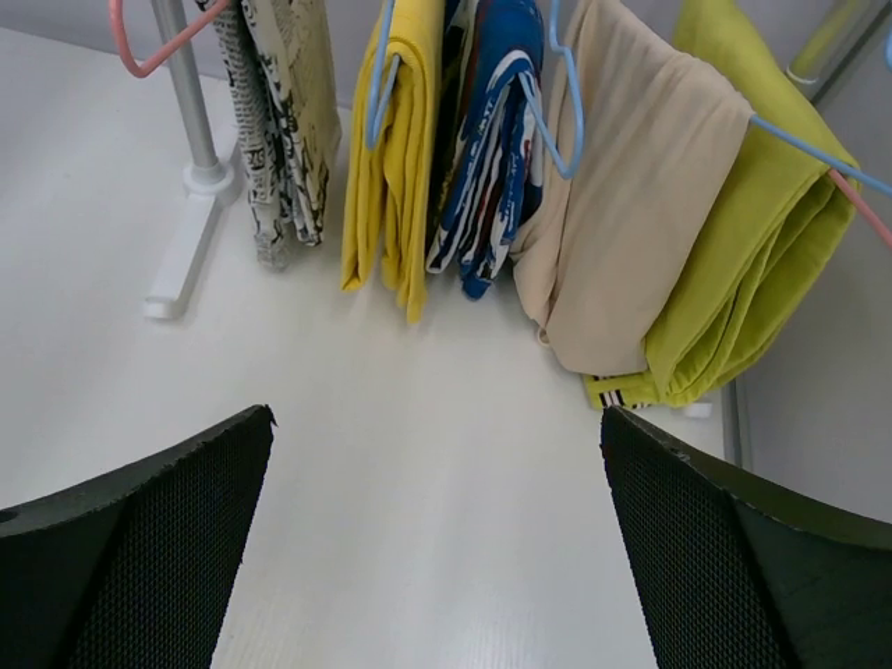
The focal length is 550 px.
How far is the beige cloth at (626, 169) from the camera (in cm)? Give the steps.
Physical size: about 28.0 cm
Edge pixels: (562, 364), (668, 45)
Size in pixels = sqrt((668 - 562)^2 + (364 - 45)^2) = 336 px
Depth = focal length * physical size / size in pixels = 550 * 28.0 / 336 = 45.8 cm
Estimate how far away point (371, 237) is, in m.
0.446
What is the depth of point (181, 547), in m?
0.099
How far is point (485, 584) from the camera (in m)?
0.443
